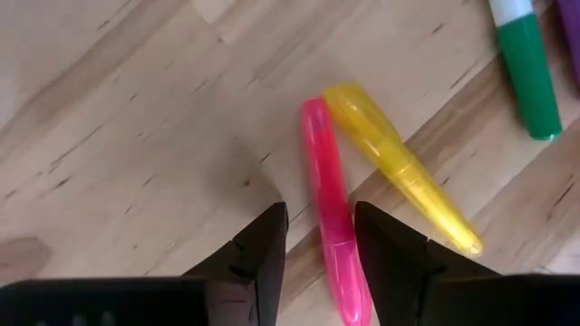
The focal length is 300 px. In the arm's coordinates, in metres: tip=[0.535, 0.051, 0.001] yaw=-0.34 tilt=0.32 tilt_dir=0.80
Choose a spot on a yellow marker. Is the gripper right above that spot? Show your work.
Yellow marker: at (398, 177)
Spot straight below the gripper: (322, 212)
Gap right in the picture ≈ 0.027 m
Gap up in the picture ≈ 0.014 m
Picture right, in the arm's axes = (cos(yaw), sin(yaw)) = (cos(-0.34), sin(-0.34)) = (0.943, -0.333)
Picture up, in the arm's axes = (-sin(yaw), cos(yaw)) = (0.333, 0.943)
Move = gap right × picture right + gap up × picture up = 0.027 × (0.943, -0.333) + 0.014 × (0.333, 0.943) = (0.030, 0.004) m
Goal = tip + move = (0.535, 0.051) + (0.030, 0.004) = (0.565, 0.055) m
Length of the move = √(0.030² + 0.004²) = 0.030 m
Lined up (within 0.02 m)? 0.030 ≥ 0.02, so no
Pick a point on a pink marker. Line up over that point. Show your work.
Pink marker: at (328, 196)
Spot straight below the gripper: (322, 212)
Gap right in the picture ≈ 0.000 m
Gap up in the picture ≈ 0.008 m
Picture right, in the arm's axes = (cos(yaw), sin(yaw)) = (cos(-0.34), sin(-0.34)) = (0.943, -0.333)
Picture up, in the arm's axes = (-sin(yaw), cos(yaw)) = (0.333, 0.943)
Move = gap right × picture right + gap up × picture up = 0.000 × (0.943, -0.333) + 0.008 × (0.333, 0.943) = (0.003, 0.008) m
Goal = tip + move = (0.535, 0.051) + (0.003, 0.008) = (0.538, 0.059) m
Length of the move = √(0.003² + 0.008²) = 0.009 m
Lined up already (within 0.02 m)? 0.009 < 0.02, so yes
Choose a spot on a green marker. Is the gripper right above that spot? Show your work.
Green marker: at (525, 77)
Spot straight below the gripper: (322, 212)
Gap right in the picture ≈ 0.075 m
Gap up in the picture ≈ 0.051 m
Picture right, in the arm's axes = (cos(yaw), sin(yaw)) = (cos(-0.34), sin(-0.34)) = (0.943, -0.333)
Picture up, in the arm's axes = (-sin(yaw), cos(yaw)) = (0.333, 0.943)
Move = gap right × picture right + gap up × picture up = 0.075 × (0.943, -0.333) + 0.051 × (0.333, 0.943) = (0.088, 0.023) m
Goal = tip + move = (0.535, 0.051) + (0.088, 0.023) = (0.623, 0.074) m
Length of the move = √(0.088² + 0.023²) = 0.091 m
Lined up (within 0.02 m)? 0.091 ≥ 0.02, so no
